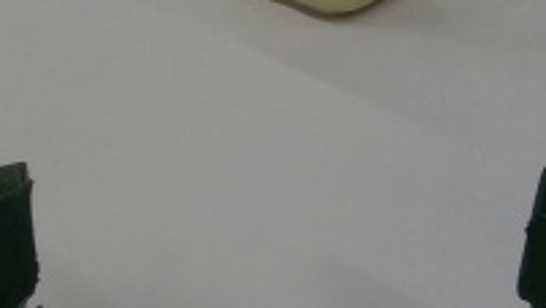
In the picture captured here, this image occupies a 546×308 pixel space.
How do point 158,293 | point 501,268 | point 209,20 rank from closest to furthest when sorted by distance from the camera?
1. point 158,293
2. point 501,268
3. point 209,20

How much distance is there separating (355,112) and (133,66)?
0.095 meters

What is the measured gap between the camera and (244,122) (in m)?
0.225

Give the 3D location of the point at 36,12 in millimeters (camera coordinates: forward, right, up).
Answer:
(275, -114, 68)

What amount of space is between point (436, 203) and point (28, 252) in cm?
14.9

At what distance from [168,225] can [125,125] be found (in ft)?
0.174

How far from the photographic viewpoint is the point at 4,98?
222 millimetres

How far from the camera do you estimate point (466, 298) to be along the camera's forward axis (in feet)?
0.571

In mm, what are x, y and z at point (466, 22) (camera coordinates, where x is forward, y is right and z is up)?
(305, 96, 65)

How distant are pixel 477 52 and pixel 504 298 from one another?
0.143m

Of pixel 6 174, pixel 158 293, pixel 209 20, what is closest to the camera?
pixel 6 174

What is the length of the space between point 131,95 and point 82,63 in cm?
3.2

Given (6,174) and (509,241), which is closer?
(6,174)

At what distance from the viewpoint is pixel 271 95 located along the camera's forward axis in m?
0.241

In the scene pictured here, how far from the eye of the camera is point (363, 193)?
20.3cm

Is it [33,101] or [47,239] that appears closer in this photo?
[47,239]

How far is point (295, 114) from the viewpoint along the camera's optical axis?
232mm

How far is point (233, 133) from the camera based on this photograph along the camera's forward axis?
22.0cm

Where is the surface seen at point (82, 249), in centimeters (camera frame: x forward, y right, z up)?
(17.1, -5.7, -2.9)

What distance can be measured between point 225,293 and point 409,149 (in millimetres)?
95

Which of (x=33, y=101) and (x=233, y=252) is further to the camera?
(x=33, y=101)

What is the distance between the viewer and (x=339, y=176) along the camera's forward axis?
0.208 meters

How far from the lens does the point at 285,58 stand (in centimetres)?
26.4
